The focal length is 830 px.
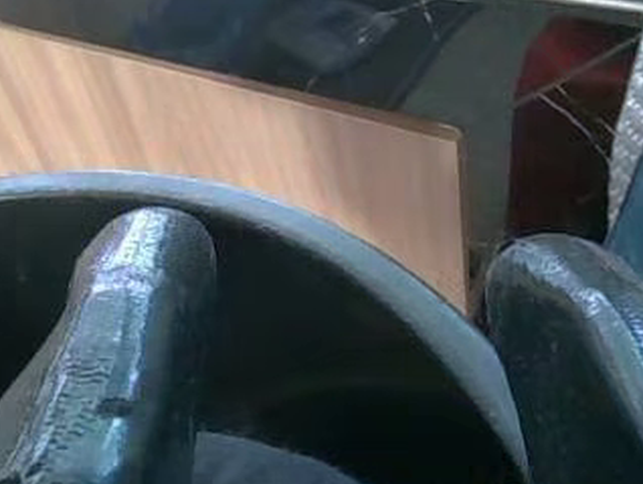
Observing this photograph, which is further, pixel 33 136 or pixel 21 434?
pixel 33 136

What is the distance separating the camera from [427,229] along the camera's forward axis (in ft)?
1.893

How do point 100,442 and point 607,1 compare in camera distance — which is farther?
point 607,1

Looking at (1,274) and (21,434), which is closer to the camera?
(21,434)

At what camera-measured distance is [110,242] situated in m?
0.088

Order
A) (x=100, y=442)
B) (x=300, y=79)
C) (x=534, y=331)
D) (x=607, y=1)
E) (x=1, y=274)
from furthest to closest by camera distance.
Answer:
1. (x=300, y=79)
2. (x=607, y=1)
3. (x=1, y=274)
4. (x=534, y=331)
5. (x=100, y=442)

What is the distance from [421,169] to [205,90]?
0.610ft

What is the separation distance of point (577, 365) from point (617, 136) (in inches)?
13.35

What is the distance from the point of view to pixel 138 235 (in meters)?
0.087

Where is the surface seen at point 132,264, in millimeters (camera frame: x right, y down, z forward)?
(-19, 2, 80)

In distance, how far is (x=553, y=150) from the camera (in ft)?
1.516

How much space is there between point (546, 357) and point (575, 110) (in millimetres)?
372

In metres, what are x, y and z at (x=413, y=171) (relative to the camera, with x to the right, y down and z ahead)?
(0.060, -0.047, 0.543)

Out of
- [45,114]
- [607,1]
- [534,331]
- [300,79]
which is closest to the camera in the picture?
[534,331]

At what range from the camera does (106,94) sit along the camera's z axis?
71.1 cm

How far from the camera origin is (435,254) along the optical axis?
0.588m

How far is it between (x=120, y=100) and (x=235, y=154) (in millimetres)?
130

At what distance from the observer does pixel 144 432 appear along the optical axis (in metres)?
0.063

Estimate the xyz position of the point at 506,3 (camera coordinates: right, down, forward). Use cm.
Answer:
(9.1, -11.8, 40.3)

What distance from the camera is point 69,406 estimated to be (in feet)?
0.205

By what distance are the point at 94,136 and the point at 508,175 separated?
438 mm

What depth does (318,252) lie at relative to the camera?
197mm
